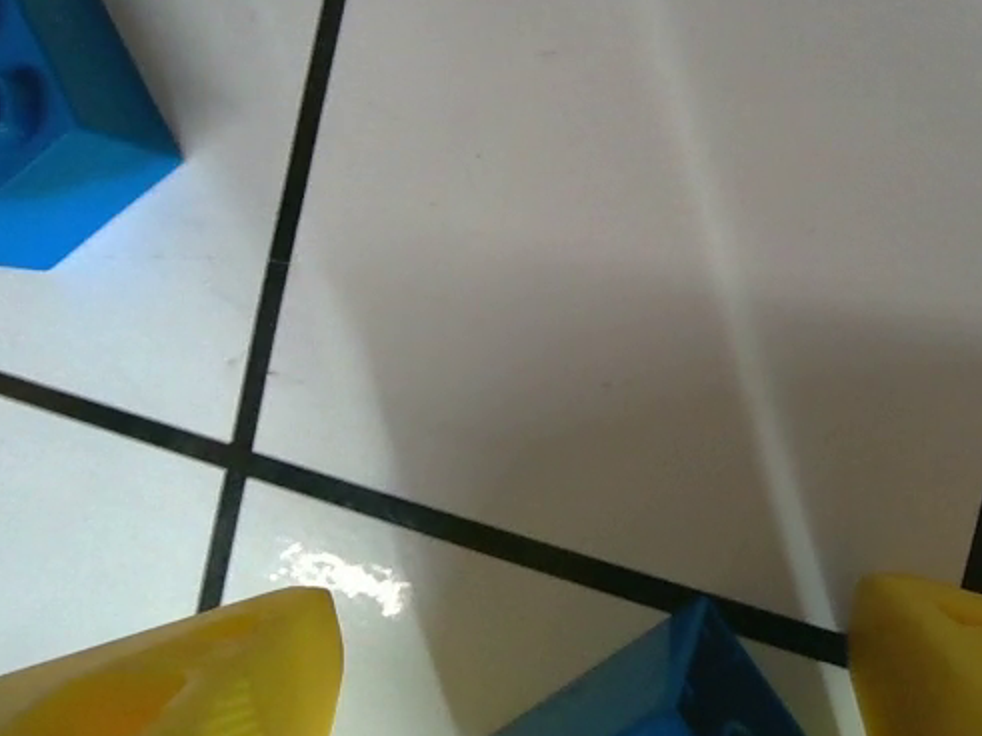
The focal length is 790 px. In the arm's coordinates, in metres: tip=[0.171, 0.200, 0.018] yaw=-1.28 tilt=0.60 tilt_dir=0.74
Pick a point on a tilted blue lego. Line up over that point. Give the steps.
Tilted blue lego: pixel (657, 735)
Spot straight below the gripper: (611, 606)
Offset right in the image ≈ 0.013 m
Offset up in the image ≈ -0.003 m
Image right, in the arm's axes = (cos(yaw), sin(yaw)) = (cos(-1.28), sin(-1.28)) = (0.287, -0.958)
Image up, in the arm's axes = (-sin(yaw), cos(yaw)) = (0.958, 0.287)
Move = offset right × image right + offset up × image up = 0.013 × (0.287, -0.958) + (-0.003) × (0.958, 0.287) = (0.001, -0.013) m
New position = tip + move = (0.171, 0.200) + (0.001, -0.013) = (0.172, 0.187) m
Length of the move = √(0.001² + (-0.013)²) = 0.013 m
Already lined up (within 0.02 m)? 0.013 < 0.02, so yes
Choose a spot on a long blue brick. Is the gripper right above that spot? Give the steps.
Long blue brick: pixel (17, 107)
Spot straight below the gripper: (611, 606)
Offset right in the image ≈ -0.070 m
Offset up in the image ≈ 0.065 m
Image right, in the arm's axes = (cos(yaw), sin(yaw)) = (cos(-1.28), sin(-1.28)) = (0.287, -0.958)
Image up, in the arm's axes = (-sin(yaw), cos(yaw)) = (0.958, 0.287)
Move = offset right × image right + offset up × image up = -0.070 × (0.287, -0.958) + 0.065 × (0.958, 0.287) = (0.042, 0.086) m
New position = tip + move = (0.171, 0.200) + (0.042, 0.086) = (0.213, 0.286) m
Length of the move = √(0.042² + 0.086²) = 0.096 m
Lined up (within 0.02 m)? 0.096 ≥ 0.02, so no
